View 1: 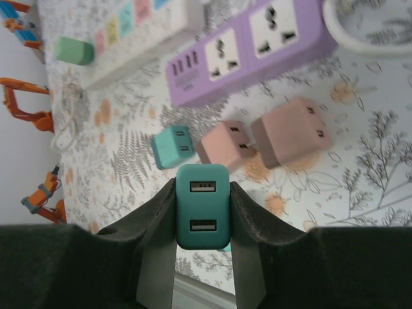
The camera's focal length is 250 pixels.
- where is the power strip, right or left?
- right
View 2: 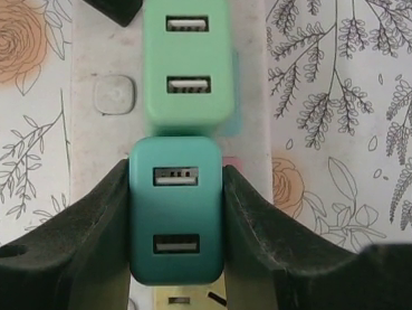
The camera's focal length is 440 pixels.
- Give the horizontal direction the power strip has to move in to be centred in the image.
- right
